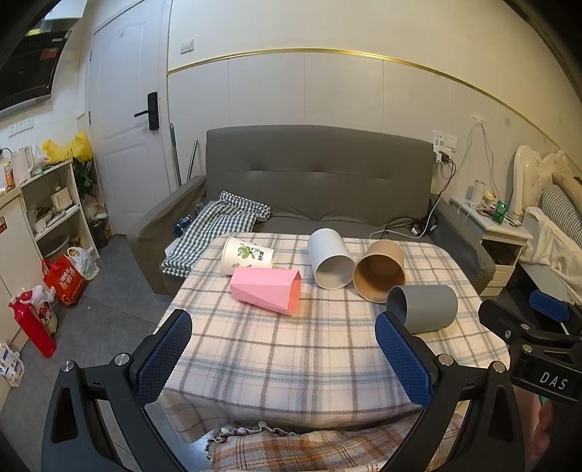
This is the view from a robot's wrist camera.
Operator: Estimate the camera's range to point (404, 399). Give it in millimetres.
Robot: 192 mm.
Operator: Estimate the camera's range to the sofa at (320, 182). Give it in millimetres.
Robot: 997 mm.
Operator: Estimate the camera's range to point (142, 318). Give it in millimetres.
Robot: 904 mm.
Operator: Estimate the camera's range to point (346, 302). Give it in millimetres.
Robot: 341 mm.
